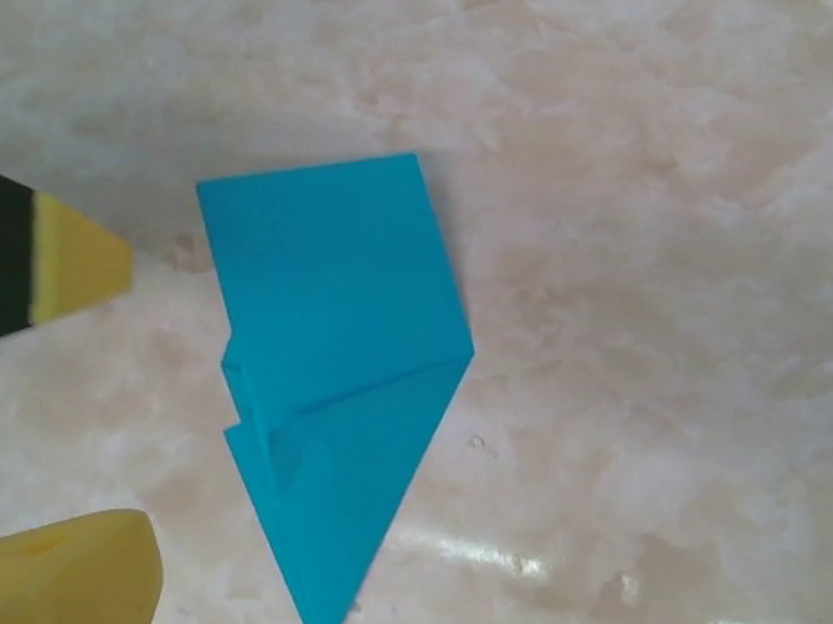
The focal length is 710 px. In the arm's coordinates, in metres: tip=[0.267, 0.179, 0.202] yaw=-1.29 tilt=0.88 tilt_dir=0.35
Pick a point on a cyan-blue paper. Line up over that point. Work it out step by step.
Cyan-blue paper: at (349, 342)
Spot straight below the gripper: (541, 579)
Gap right in the image ≈ -0.080 m
Gap up in the image ≈ 0.095 m
Image right, in the arm's axes = (cos(yaw), sin(yaw)) = (cos(-1.29), sin(-1.29)) = (0.277, -0.961)
Image up, in the arm's axes = (-sin(yaw), cos(yaw)) = (0.961, 0.277)
Move = gap right · image right + gap up · image up = -0.080 · (0.277, -0.961) + 0.095 · (0.961, 0.277) = (0.069, 0.103) m
Goal = tip + move = (0.267, 0.179) + (0.069, 0.103) = (0.336, 0.282) m
Length of the move = √(0.069² + 0.103²) = 0.124 m
Lined up already (within 0.02 m)? 0.124 ≥ 0.02, so no
